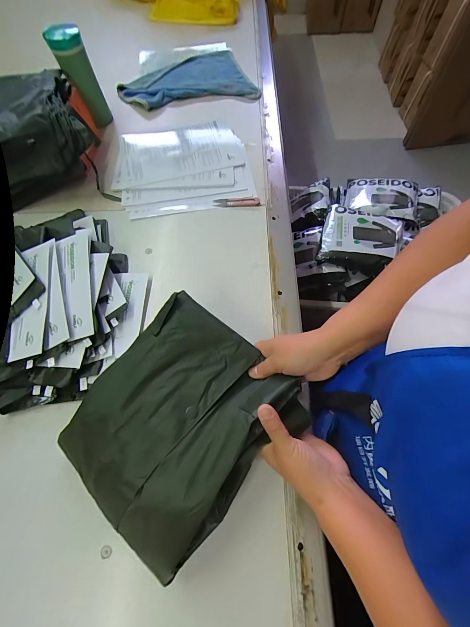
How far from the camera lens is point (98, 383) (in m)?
0.375

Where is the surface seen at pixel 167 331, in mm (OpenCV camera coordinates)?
(-90, 24, 368)

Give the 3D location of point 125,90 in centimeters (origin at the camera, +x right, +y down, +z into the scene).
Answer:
(-30.8, -62.7, 78.0)

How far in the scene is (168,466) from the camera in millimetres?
310

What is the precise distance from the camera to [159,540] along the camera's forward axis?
294 mm

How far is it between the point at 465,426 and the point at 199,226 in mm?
545

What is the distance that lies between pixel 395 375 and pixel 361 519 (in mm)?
151

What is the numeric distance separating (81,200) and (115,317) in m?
0.338

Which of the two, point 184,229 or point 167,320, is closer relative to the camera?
point 167,320

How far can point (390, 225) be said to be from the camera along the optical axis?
38.64 inches

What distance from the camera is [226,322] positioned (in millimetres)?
505

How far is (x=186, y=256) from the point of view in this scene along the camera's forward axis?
22.37 inches

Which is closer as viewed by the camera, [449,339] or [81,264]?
[449,339]

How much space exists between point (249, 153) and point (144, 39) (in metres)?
0.759

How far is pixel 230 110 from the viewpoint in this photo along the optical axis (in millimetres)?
786

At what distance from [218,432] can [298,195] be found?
113.1cm

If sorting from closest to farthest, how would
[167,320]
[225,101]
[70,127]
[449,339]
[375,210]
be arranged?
[449,339] < [167,320] < [70,127] < [225,101] < [375,210]

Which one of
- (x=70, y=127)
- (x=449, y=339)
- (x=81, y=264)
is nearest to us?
(x=449, y=339)

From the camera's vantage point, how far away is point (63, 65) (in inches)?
24.74

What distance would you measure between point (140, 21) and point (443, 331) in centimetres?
133.7

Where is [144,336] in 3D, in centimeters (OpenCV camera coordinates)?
(-12.4, 3.2, 38.0)

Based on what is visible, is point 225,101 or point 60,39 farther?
point 225,101

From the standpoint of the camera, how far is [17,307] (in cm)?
47.3
